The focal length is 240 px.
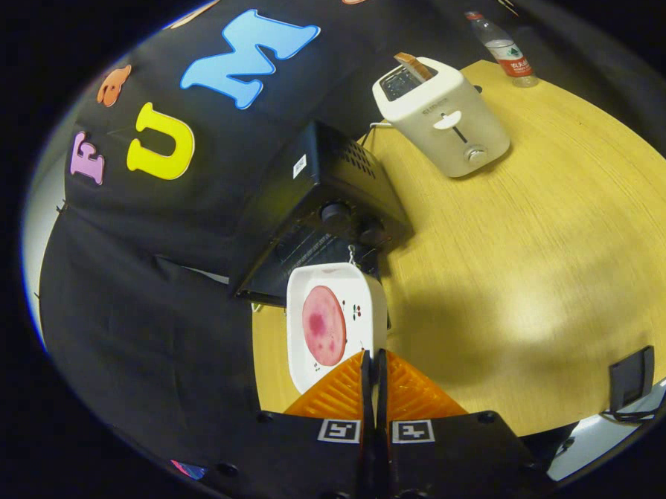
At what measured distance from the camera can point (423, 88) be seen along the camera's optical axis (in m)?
0.225

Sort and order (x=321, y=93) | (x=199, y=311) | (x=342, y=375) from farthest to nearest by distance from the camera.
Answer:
(x=199, y=311), (x=321, y=93), (x=342, y=375)

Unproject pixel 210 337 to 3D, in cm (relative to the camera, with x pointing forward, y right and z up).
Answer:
(76.9, -48.8, -37.3)

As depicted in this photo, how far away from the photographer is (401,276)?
36.5cm

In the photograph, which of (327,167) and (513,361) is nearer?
(513,361)

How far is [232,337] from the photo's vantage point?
822 mm

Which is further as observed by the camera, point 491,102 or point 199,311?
point 199,311

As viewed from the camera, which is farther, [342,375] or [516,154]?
[516,154]

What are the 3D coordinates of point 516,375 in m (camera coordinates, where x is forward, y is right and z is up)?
(0.165, 0.189, -0.162)

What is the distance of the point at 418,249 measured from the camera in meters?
0.356

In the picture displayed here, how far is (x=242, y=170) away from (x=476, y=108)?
723 millimetres

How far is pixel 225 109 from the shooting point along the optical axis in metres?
0.544

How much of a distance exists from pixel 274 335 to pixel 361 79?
876mm

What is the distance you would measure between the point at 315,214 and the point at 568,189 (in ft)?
1.101

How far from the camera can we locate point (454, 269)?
0.294 m

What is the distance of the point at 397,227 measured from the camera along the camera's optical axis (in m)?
0.332

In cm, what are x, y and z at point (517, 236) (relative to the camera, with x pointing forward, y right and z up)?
(23.1, 22.4, 2.0)

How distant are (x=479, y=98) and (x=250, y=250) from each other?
0.422 metres

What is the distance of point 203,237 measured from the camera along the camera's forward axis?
0.966 meters

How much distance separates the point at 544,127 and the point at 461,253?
0.294 metres

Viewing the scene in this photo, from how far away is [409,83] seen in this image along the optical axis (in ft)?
0.902

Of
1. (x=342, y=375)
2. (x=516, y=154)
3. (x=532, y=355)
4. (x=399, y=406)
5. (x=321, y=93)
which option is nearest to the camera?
(x=399, y=406)

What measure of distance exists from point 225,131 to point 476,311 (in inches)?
32.23
